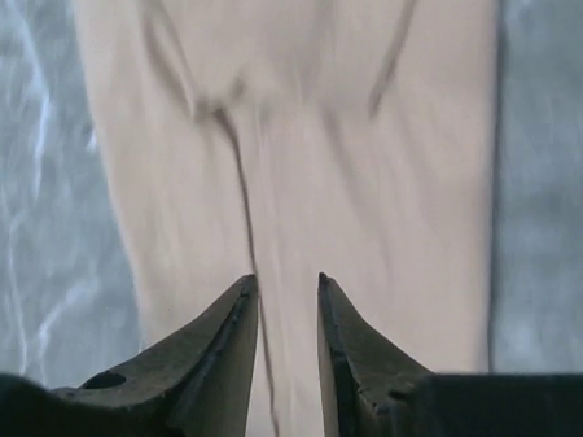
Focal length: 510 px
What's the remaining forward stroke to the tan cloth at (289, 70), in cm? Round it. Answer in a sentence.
It's 14 cm.
